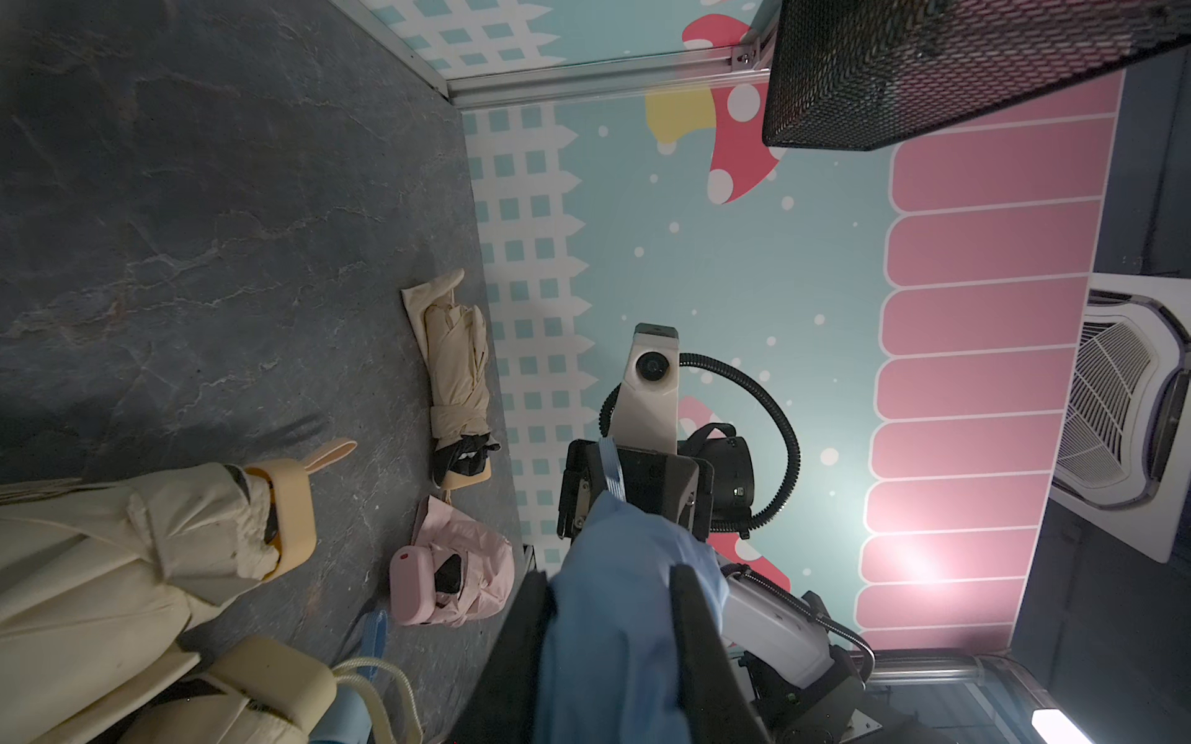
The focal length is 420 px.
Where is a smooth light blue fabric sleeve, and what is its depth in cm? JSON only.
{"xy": [610, 646], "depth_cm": 7.3}
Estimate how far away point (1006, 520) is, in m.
0.73
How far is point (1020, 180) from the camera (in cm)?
60.0
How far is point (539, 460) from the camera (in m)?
0.75
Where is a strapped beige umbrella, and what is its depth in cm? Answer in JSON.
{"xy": [448, 323], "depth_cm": 41.7}
